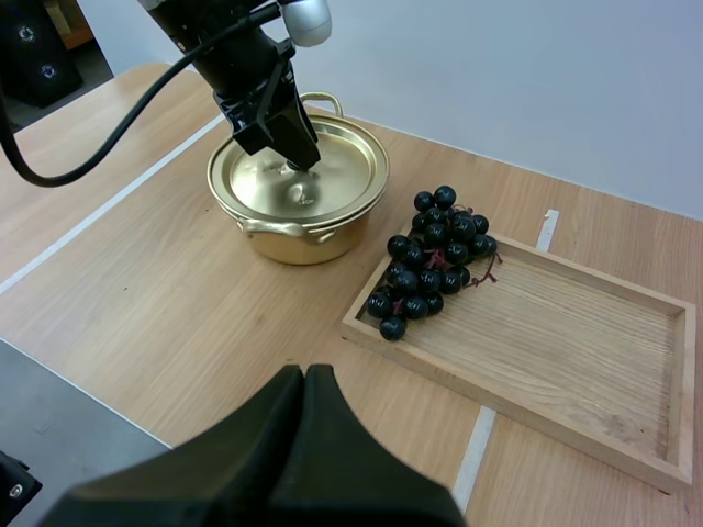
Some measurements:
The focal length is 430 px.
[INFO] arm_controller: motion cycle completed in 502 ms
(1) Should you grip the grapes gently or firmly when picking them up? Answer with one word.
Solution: Gently
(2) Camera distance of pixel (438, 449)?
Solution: 0.309 metres.
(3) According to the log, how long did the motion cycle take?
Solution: 502 ms
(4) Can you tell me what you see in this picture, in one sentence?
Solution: A black robot arm reaches over a lidded gold pot on a wooden table, next to a wooden tray with a bunch of dark grapes at one end.
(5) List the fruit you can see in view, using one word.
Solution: Grapes
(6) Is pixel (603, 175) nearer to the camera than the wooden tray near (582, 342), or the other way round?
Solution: The wooden tray near (582, 342).
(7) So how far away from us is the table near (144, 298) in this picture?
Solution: 0.395 metres.
